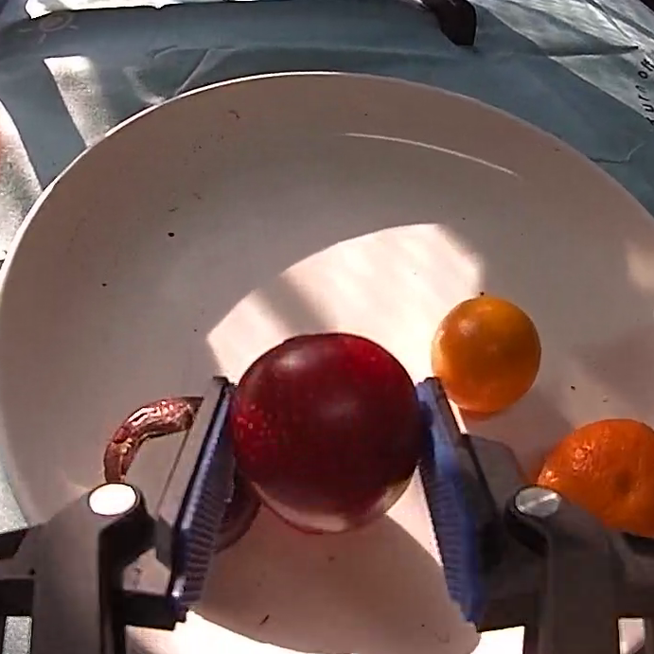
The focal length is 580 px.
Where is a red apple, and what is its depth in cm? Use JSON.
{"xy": [330, 434], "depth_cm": 9.6}
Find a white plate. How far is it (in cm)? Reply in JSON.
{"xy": [256, 212], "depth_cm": 23.7}
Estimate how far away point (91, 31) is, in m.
0.33
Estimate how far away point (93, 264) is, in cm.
19.6
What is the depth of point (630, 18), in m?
0.47
